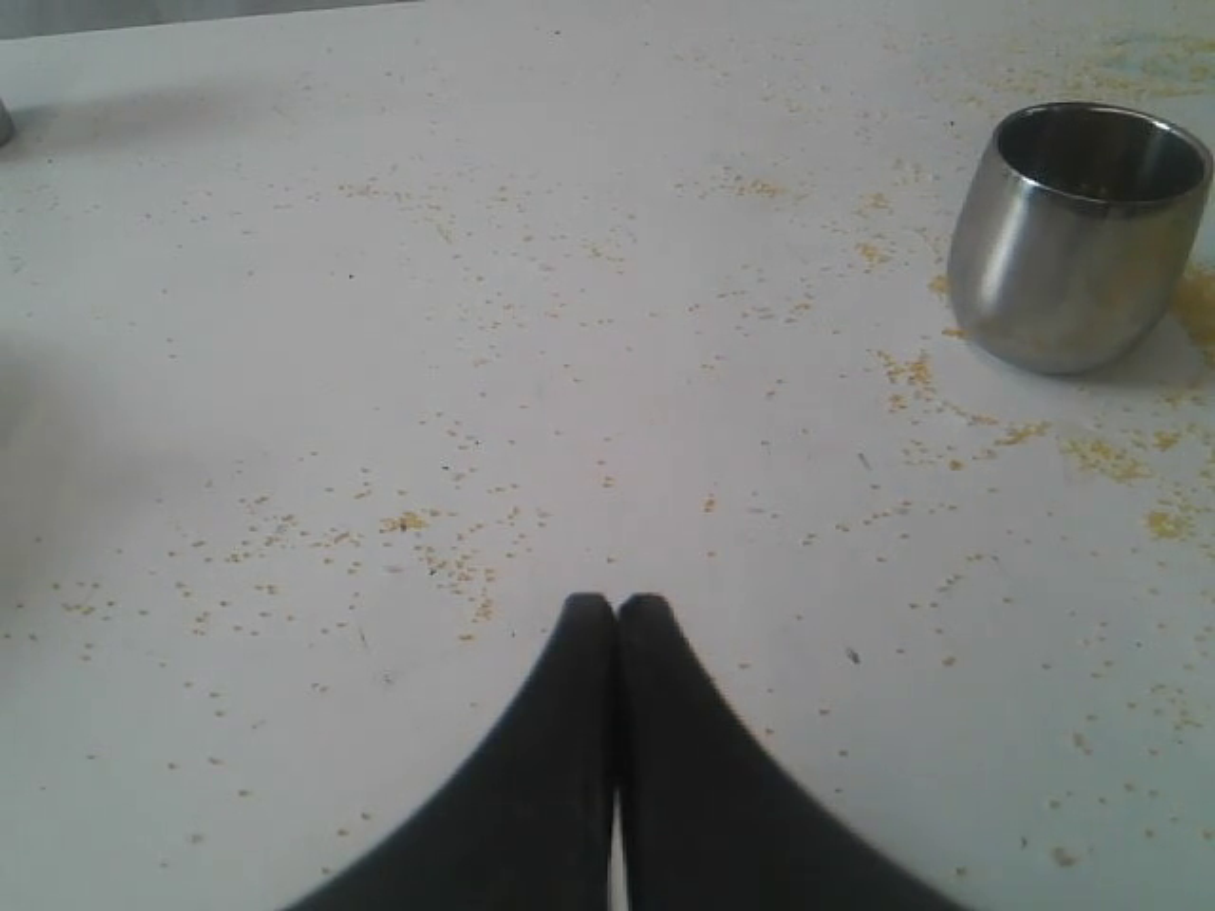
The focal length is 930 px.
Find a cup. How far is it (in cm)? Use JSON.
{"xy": [1031, 298], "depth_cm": 31.7}
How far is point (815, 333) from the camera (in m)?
0.368
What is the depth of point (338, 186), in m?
0.474
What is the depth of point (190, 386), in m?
0.365
